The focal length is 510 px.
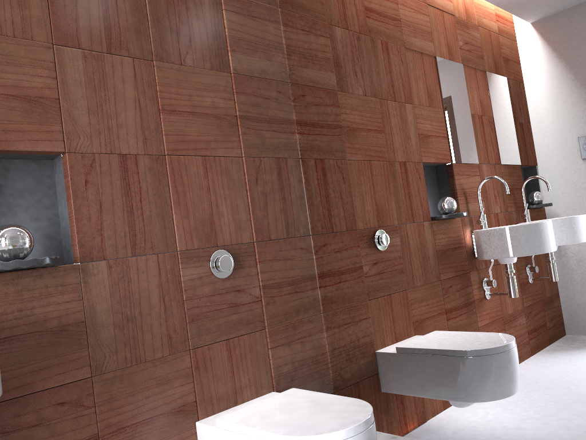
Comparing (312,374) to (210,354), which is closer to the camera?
(210,354)

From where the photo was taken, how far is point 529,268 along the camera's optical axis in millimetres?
1442

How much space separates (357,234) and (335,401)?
0.62 m

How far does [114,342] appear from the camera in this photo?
1468 millimetres

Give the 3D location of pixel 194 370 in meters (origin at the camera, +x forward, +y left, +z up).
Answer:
(1.63, 0.32, -0.48)

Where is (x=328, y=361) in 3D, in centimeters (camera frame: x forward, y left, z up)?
(203, -14, -57)

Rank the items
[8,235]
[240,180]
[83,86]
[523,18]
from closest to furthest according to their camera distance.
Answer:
1. [8,235]
2. [523,18]
3. [83,86]
4. [240,180]

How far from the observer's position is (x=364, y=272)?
1.87 metres

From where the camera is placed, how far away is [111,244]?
1.50 meters

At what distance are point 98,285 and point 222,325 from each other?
446 millimetres

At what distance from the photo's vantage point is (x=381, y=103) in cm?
177

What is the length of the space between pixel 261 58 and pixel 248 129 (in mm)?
313

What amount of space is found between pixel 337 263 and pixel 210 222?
533mm

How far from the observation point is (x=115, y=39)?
5.25 ft

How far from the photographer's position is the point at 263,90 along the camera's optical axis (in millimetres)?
1988

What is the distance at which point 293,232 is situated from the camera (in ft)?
6.54

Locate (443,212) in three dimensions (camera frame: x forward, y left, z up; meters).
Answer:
(1.63, -0.48, 0.02)

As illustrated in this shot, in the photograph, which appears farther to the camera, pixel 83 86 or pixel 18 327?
pixel 83 86

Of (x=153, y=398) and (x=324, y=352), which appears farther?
(x=324, y=352)

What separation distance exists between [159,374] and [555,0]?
5.05 feet

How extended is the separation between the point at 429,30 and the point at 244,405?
137 cm

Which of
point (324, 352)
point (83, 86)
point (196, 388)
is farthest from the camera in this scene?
point (324, 352)

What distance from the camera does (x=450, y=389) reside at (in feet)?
5.41
